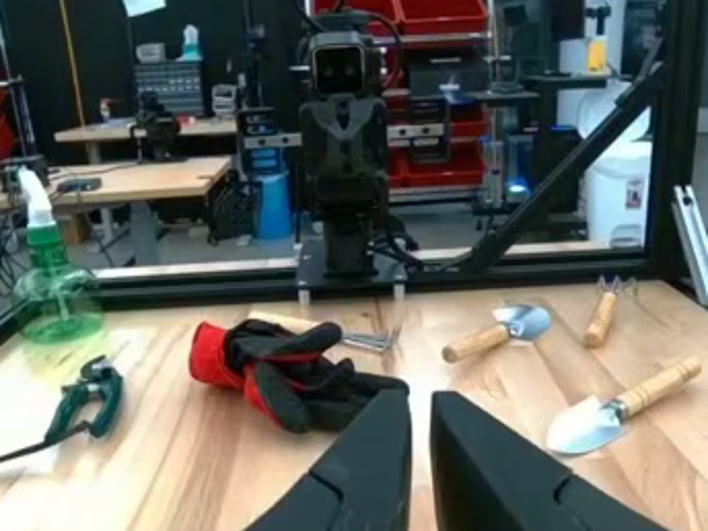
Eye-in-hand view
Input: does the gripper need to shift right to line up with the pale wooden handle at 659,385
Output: Yes.
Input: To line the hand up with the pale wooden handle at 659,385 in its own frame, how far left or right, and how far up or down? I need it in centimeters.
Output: Right: 20.8 cm, then down: 16.3 cm.
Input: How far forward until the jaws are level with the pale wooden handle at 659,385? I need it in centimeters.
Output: Approx. 34.6 cm.
